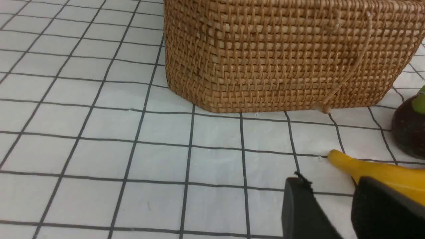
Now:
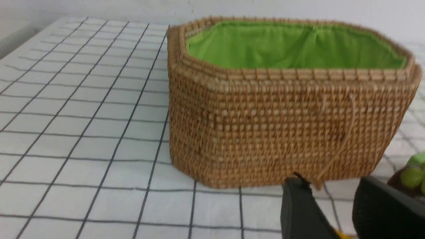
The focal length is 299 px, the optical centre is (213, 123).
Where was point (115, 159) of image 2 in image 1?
[107, 80]
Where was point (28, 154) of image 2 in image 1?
[12, 72]
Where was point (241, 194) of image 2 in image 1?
[242, 118]
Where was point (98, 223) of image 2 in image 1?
[92, 141]
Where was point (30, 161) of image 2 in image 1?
[16, 79]
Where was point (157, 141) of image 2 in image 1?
[152, 64]
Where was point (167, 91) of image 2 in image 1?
[162, 13]
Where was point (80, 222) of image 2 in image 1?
[74, 139]
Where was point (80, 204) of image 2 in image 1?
[72, 123]
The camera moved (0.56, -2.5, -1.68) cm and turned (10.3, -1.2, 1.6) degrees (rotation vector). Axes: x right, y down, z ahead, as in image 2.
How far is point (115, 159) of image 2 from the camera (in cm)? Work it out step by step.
In image 1: (107, 80)
Lens distortion: small
Without the rotation = (107, 80) rotated by (-10.3, 1.2, -1.6) degrees = (114, 137)
Shift in y = 137 - 159 = -22 px
Pixels from centre = 137 - 123 = 14 px
Depth = (focal length * move down - pixels from centre * move ahead) / shift = (299 * (-2.5) - 14 * (-1.68)) / (-22) = (-747.5 - (-23.52)) / (-22) = -723.98 / (-22) = 32.9 cm
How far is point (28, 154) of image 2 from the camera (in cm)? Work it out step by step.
In image 1: (12, 72)
Lens distortion: small
Without the rotation = (12, 72) rotated by (-10.3, 1.2, -1.6) degrees = (23, 132)
Shift in y = 132 - 154 = -22 px
Pixels from centre = 132 - 123 = 9 px
Depth = (focal length * move down - pixels from centre * move ahead) / shift = (299 * (-2.5) - 9 * (-1.68)) / (-22) = (-747.5 - (-15.12)) / (-22) = -732.38 / (-22) = 33.3 cm
